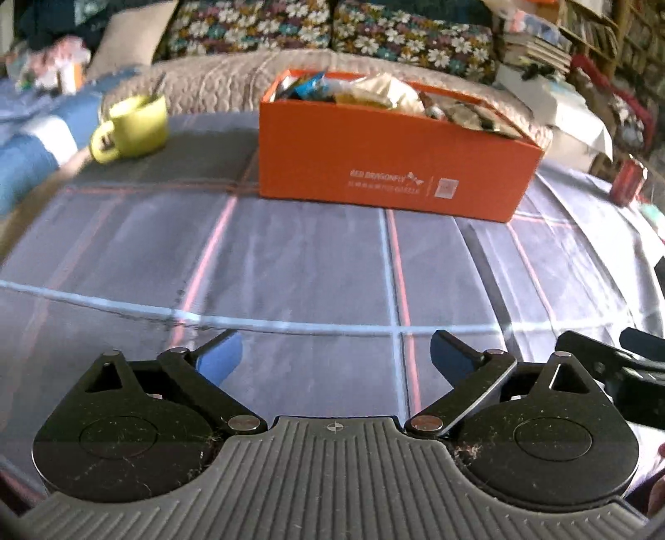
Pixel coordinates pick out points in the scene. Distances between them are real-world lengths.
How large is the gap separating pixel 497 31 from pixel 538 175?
4.184ft

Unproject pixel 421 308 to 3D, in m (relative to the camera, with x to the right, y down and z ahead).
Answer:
(0.064, 0.036, 0.232)

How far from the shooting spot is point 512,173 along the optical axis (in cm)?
27.8

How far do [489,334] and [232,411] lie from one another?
212 millimetres

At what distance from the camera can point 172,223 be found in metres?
0.268

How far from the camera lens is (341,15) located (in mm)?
1030

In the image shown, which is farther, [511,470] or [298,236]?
[298,236]

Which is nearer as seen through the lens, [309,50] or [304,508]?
[304,508]

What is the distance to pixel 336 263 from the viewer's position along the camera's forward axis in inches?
10.02

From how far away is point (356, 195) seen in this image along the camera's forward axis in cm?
30.3

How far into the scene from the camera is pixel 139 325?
7.46 inches

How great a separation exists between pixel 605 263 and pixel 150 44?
1.654 m

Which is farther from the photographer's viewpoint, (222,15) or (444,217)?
(222,15)

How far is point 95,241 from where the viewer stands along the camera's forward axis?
239mm

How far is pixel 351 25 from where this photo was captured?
3.407 ft

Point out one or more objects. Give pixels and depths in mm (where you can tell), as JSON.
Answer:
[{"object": "floral-cushioned sofa", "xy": [332, 29], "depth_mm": 1057}, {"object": "yellow-green mug", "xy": [133, 124], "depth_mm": 320}, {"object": "orange box", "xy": [395, 165], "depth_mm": 279}, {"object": "desk", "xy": [290, 266], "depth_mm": 248}, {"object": "red can", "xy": [627, 182]}]

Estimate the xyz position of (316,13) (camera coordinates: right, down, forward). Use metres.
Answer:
(-0.099, -1.066, 1.019)

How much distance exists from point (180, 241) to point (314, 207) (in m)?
0.134
